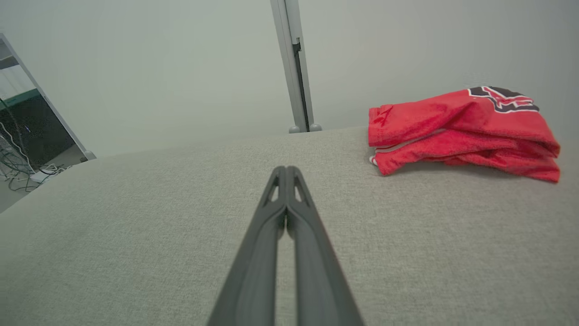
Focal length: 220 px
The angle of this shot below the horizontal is 35 degrees.
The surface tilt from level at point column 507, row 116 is 5 degrees.
